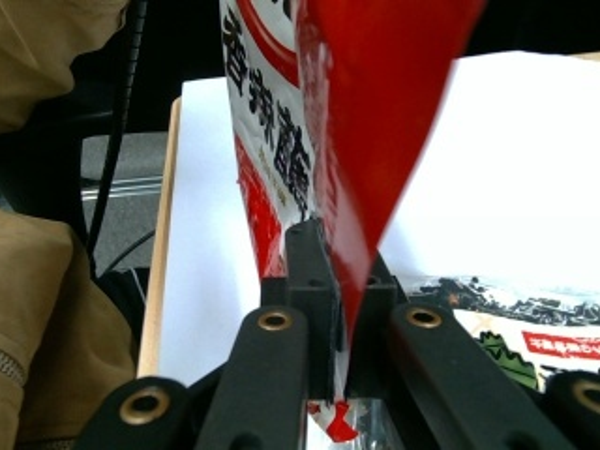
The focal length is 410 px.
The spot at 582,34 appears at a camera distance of 120 centimetres.
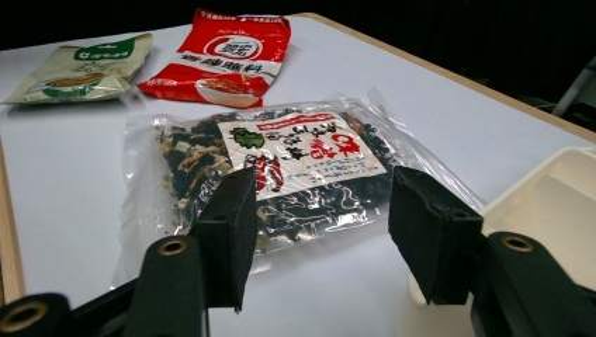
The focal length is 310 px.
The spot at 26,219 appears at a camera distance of 22 centimetres.
